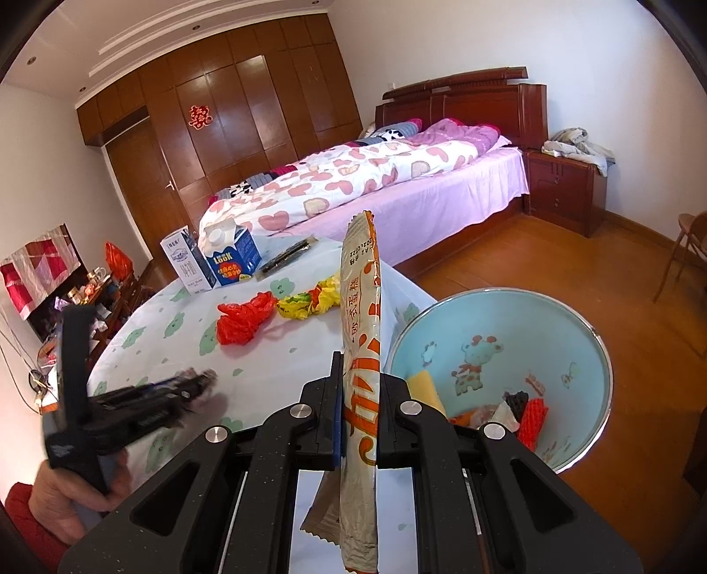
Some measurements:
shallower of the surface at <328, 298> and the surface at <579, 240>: The surface at <328, 298>
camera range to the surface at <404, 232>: 47.8 in
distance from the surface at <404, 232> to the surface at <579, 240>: 45.8 in
